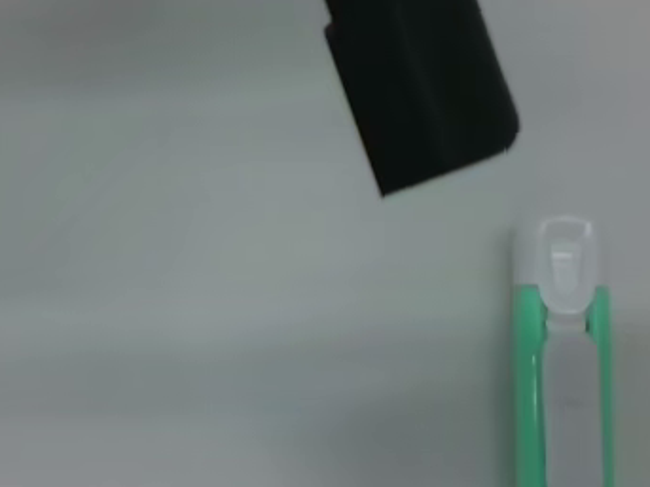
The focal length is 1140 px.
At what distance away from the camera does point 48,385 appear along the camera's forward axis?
19.8 cm

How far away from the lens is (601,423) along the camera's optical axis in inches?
7.70

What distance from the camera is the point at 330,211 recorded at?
0.678 ft

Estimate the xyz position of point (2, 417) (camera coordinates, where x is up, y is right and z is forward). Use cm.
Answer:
(-3.0, -5.6, 19.7)

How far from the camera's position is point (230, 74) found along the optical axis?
0.211 metres

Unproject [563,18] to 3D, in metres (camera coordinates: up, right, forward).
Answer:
(0.042, 0.044, 0.216)

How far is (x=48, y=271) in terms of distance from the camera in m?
0.202

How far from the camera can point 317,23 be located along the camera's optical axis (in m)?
0.213

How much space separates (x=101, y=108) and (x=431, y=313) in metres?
0.070

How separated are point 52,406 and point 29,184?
4.0 centimetres

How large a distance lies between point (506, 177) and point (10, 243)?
0.295 feet

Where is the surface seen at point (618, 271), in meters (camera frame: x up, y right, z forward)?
(-0.005, 0.052, 0.208)

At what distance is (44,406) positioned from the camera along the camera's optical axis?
0.648 ft

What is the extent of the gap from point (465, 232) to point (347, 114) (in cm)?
3.0

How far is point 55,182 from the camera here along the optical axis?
0.672 ft

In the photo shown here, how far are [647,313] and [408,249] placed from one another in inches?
1.71

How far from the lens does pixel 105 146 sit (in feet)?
0.678

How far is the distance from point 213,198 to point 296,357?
3.2 centimetres
